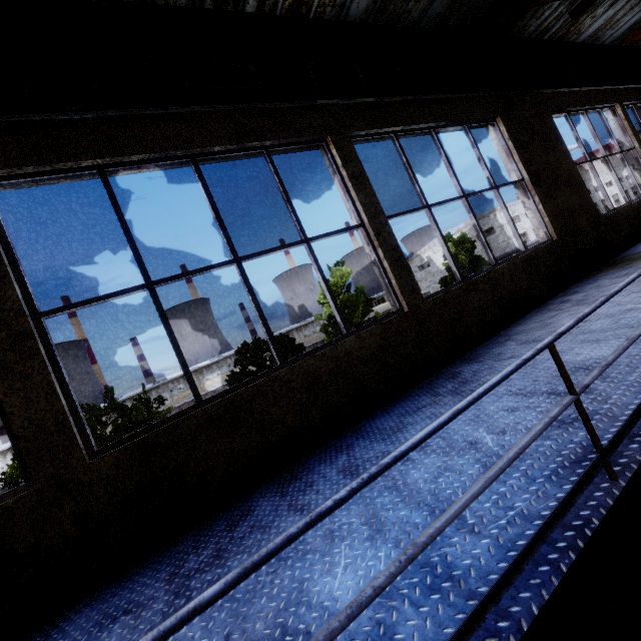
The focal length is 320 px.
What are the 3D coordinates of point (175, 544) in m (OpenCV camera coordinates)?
(-1.20, 1.86, 2.66)

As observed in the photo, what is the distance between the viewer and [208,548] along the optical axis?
2.36 meters

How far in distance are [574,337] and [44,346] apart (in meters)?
5.03

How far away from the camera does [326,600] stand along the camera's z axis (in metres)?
1.45

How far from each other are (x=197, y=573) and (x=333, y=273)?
70.5 ft

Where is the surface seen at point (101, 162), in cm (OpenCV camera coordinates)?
(-219, -158, 321)

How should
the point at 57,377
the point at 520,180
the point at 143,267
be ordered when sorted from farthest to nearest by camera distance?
1. the point at 520,180
2. the point at 143,267
3. the point at 57,377

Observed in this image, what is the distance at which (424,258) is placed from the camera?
5653 cm

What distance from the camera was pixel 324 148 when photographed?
4.48m

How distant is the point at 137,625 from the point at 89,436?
1.48 meters

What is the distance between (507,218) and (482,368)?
360cm

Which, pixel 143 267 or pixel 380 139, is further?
pixel 380 139

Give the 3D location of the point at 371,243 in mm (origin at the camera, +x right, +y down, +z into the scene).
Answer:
(692, -1049, 4387)

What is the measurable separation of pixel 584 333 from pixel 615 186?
263 ft

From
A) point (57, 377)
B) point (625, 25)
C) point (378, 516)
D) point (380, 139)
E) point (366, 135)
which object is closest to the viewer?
point (378, 516)

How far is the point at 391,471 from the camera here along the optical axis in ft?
7.55

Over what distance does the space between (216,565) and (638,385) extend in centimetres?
294

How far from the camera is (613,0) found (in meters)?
7.57

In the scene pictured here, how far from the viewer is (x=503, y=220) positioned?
43.3 metres

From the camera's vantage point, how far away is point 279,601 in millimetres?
1561

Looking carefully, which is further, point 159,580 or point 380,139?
point 380,139

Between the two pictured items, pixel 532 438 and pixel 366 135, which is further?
pixel 366 135

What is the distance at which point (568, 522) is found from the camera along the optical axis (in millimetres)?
1303
